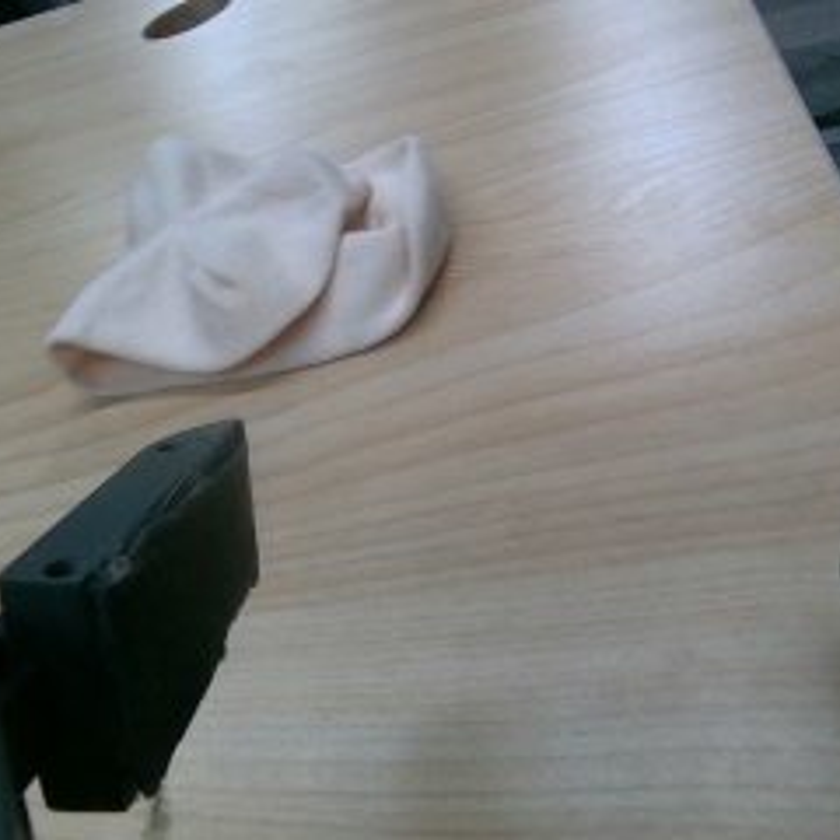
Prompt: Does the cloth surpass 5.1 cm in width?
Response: Yes.

